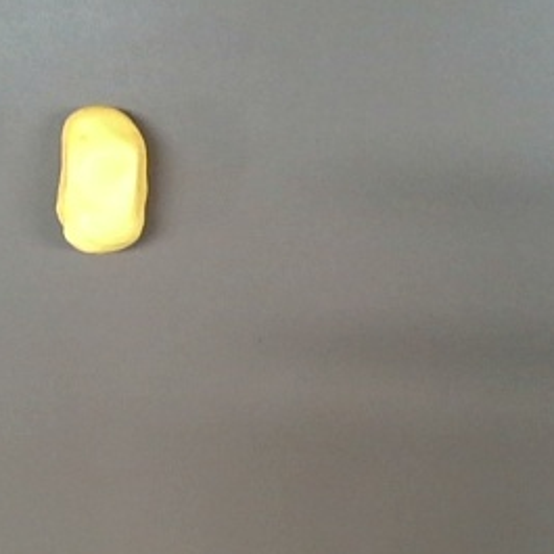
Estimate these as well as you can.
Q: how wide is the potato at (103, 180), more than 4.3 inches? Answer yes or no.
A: No
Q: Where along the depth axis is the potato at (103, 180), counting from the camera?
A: 50.2 centimetres
